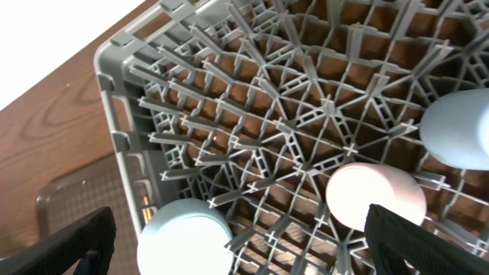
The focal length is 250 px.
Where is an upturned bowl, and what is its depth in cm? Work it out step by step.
Pixel: (184, 241)
Opposite edges: (139, 236), (231, 236)
Size in pixels = 231 - 139 = 92 px
True size ≈ 11.1 cm
Distance from the camera = focal length × true size / size in pixels = 250 × 11.1 / 92 = 30.2 cm
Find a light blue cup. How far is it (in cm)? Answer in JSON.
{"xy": [458, 126], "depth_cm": 20.1}
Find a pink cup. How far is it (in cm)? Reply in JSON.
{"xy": [374, 194], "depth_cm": 20.8}
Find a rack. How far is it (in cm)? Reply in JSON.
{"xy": [115, 114], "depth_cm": 34.7}
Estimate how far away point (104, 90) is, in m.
0.353
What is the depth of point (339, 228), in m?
0.309
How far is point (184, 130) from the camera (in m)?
0.407
